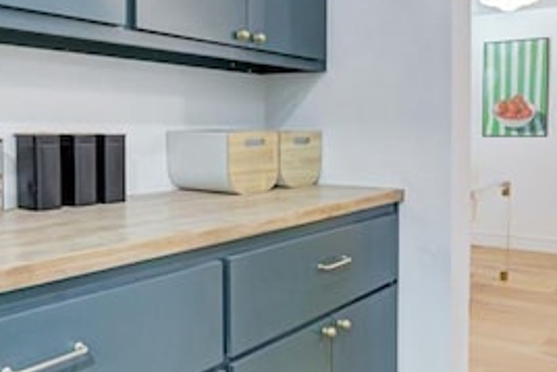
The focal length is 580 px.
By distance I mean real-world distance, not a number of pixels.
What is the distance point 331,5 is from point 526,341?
6.73 ft

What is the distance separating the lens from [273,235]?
146 cm

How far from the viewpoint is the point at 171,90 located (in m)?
2.01

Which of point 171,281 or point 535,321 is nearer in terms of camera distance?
point 171,281

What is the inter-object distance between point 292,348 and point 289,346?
0.01 meters

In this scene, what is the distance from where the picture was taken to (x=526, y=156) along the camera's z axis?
17.1 ft

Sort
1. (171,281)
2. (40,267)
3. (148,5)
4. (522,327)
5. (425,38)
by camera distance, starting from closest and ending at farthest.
(40,267) → (171,281) → (148,5) → (425,38) → (522,327)

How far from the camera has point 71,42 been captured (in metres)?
1.55

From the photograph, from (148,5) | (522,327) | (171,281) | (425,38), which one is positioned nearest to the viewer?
(171,281)

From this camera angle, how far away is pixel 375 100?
79.0 inches

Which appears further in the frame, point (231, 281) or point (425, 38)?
point (425, 38)

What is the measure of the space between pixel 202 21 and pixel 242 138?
401 millimetres

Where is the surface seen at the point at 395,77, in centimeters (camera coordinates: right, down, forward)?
(41, -38, 195)

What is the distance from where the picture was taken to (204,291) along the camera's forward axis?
128cm

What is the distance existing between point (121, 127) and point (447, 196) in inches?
42.6

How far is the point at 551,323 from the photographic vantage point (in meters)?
3.28

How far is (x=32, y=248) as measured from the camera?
1076 millimetres

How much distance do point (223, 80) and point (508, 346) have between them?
1990 mm

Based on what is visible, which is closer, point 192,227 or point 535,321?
point 192,227

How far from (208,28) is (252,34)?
0.18 m

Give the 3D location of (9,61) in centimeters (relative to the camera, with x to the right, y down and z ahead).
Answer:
(-72, -34, 158)

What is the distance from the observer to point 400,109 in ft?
6.40

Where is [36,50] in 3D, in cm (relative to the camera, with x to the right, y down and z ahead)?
(-67, -39, 163)
